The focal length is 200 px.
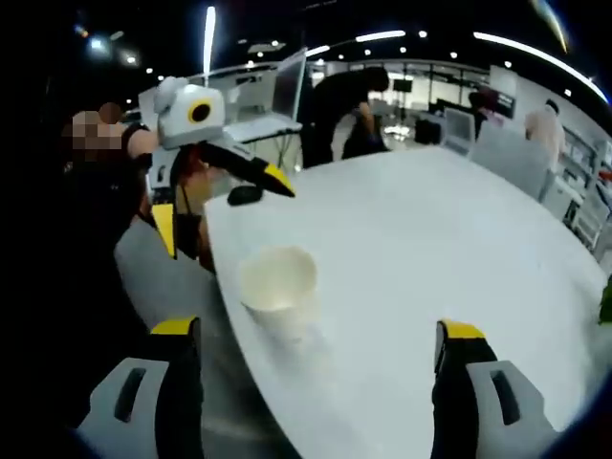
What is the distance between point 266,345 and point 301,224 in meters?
0.251

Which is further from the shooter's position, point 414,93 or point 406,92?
point 414,93

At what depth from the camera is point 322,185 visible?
0.540 meters

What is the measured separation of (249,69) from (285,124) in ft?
18.792

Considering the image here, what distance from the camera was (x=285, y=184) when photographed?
0.756 ft

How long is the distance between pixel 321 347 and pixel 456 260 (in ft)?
0.937

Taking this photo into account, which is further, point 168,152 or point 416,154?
point 416,154

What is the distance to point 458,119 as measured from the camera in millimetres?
1402

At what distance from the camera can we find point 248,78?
164.53 inches

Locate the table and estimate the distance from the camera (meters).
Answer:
(429, 249), 0.339 meters

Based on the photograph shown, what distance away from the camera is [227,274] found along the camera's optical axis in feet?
1.018

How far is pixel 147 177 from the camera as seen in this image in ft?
0.459

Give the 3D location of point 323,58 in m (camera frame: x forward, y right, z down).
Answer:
(4.155, 0.200, -4.919)

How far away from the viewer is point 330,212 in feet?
1.440

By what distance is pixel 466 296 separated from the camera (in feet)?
0.820

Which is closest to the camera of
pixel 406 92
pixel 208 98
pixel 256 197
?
pixel 208 98

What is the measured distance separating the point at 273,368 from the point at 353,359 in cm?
9.5

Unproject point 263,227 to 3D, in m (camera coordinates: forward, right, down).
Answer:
(0.407, -0.109, -0.012)
